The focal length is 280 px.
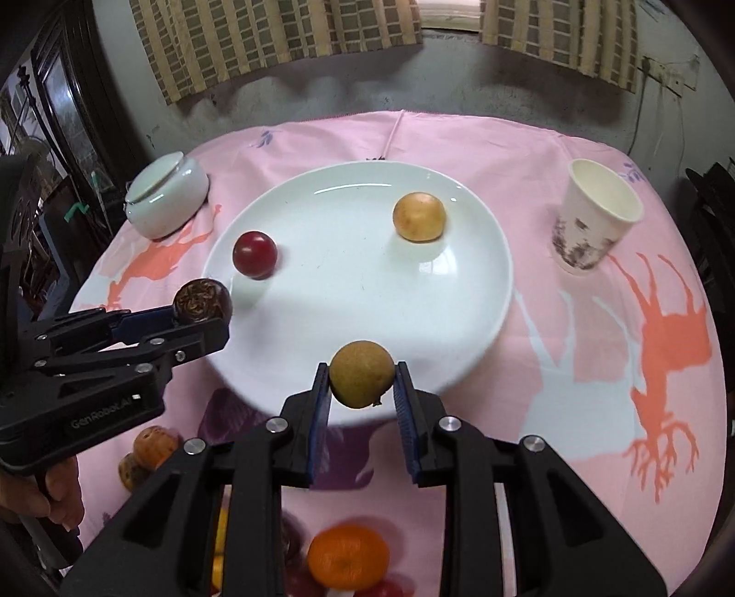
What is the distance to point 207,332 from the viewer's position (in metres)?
0.14

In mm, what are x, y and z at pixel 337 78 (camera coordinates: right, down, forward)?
(-82, -686, 671)

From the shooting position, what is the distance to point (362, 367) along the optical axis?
108 mm

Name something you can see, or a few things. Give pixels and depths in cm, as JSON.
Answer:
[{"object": "red plum", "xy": [255, 248], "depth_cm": 22.1}, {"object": "yellow-brown fruit", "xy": [362, 380], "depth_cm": 10.7}, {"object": "tan fruit", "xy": [419, 216], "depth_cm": 21.9}]

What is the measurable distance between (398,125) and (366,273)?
0.26 meters

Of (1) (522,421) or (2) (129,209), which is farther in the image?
(2) (129,209)

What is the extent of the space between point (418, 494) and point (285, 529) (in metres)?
0.09

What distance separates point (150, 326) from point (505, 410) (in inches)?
9.07

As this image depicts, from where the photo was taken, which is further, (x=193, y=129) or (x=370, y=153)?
(x=193, y=129)

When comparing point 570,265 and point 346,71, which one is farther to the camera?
point 346,71

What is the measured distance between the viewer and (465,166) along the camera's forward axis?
28.3cm

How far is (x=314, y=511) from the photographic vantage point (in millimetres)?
143

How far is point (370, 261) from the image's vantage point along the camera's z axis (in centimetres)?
23.6

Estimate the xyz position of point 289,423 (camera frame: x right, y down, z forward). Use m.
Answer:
(-0.022, 0.036, 0.076)

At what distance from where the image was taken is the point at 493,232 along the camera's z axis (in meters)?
0.20

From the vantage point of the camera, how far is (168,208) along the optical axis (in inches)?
11.57

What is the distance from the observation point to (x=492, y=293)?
18.1 centimetres

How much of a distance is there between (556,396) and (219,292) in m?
0.23
